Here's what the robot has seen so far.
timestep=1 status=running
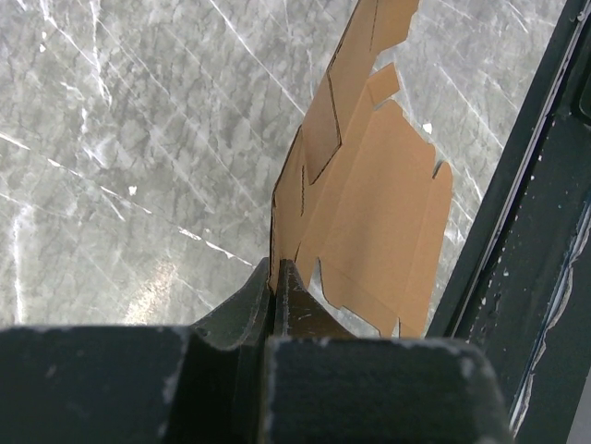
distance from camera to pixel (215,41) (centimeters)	28.3
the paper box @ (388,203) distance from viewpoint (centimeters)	28.3
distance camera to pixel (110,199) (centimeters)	25.9
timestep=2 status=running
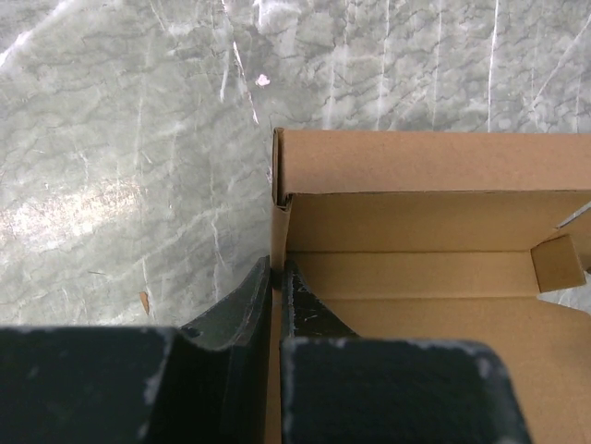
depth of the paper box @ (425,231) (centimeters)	16.2
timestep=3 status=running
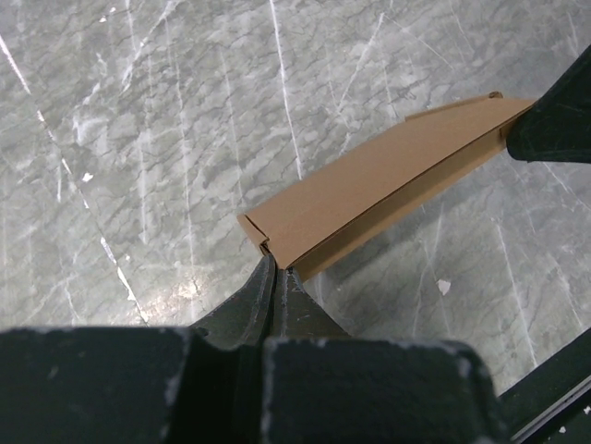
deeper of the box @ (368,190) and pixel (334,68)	pixel (334,68)
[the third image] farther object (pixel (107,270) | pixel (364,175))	pixel (107,270)
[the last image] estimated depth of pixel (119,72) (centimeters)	25.4
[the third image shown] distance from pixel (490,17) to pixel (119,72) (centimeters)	28.5
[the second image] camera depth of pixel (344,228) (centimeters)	15.6
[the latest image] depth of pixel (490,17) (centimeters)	28.1
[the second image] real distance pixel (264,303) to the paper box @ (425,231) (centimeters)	9.5
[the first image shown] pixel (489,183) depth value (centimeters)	31.5
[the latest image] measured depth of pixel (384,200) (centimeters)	13.9
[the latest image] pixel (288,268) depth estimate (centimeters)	12.8
